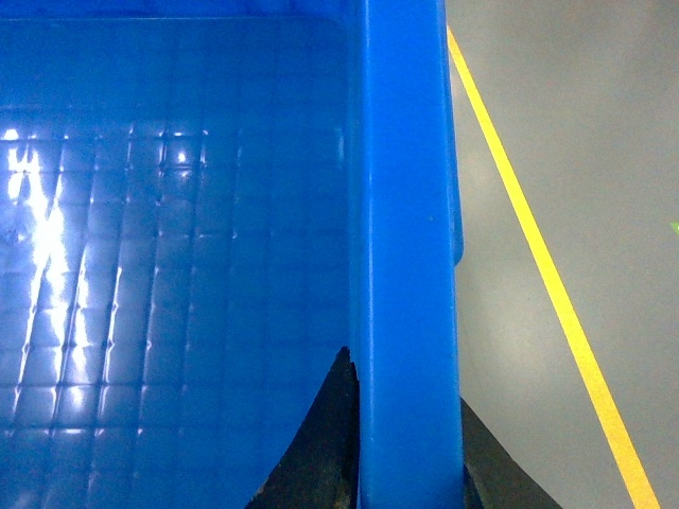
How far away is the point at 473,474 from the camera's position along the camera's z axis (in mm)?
61

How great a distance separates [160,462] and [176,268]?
101 mm

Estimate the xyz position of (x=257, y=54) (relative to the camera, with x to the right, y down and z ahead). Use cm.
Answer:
(-5.7, -13.1, 26.7)

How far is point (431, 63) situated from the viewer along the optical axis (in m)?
0.081

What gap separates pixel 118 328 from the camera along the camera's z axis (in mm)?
229

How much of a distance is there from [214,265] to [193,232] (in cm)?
2.4

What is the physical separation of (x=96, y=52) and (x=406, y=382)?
11.99 inches

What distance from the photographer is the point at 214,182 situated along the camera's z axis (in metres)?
0.249

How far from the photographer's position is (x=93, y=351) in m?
0.226

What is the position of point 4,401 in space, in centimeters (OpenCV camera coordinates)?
(-18.0, 7.3, 22.1)

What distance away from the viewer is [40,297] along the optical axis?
23.4cm

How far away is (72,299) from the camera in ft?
0.767

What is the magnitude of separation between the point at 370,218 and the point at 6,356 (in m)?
0.249

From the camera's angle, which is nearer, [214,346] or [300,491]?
[300,491]

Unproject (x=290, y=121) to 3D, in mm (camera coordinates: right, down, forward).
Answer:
(-35, -86, 258)

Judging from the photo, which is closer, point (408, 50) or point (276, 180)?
point (408, 50)

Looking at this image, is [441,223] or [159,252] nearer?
[441,223]

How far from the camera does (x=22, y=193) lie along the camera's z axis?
0.817ft

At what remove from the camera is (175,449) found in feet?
0.700

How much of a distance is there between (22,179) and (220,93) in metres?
0.128
